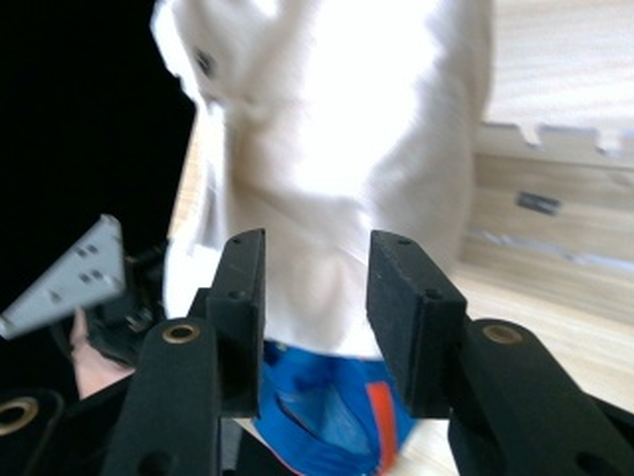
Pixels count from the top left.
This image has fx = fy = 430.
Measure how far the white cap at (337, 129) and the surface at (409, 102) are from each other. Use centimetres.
roughly 2.8 cm
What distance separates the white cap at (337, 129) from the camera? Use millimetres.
Around 165 mm.
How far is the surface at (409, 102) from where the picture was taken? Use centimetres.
I'd estimate 15.1 cm.
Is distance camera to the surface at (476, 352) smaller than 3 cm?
No.
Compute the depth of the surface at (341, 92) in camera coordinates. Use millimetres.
162 mm.
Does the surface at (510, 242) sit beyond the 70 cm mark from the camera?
No.
